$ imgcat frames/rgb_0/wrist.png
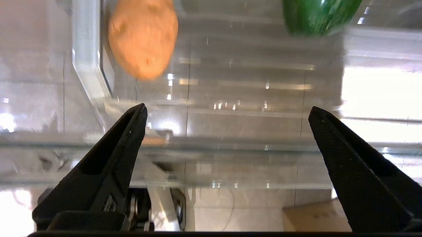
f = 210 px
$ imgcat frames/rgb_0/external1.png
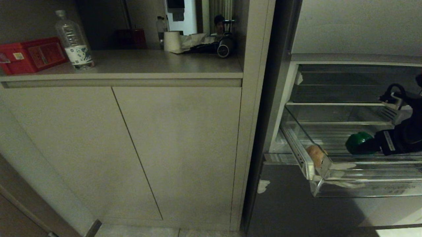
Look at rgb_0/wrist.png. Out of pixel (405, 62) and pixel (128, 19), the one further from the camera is pixel (405, 62).
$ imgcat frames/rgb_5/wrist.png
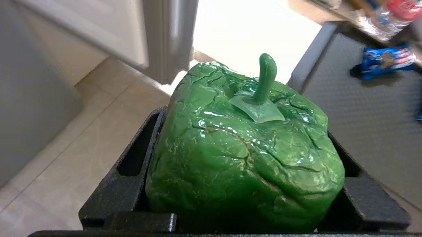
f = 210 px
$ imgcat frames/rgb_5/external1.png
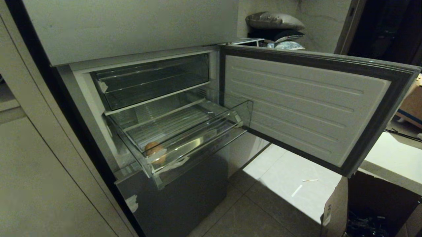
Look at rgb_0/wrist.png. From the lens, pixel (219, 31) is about 30.7 centimetres away.
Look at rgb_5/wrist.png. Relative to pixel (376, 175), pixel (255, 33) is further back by 12.2 centimetres.
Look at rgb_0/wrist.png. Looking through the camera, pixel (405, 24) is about 33.1 centimetres away.
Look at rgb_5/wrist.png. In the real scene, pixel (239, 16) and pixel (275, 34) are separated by 9.1 centimetres, point to point.
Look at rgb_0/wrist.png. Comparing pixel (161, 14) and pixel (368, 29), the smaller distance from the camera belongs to pixel (161, 14).
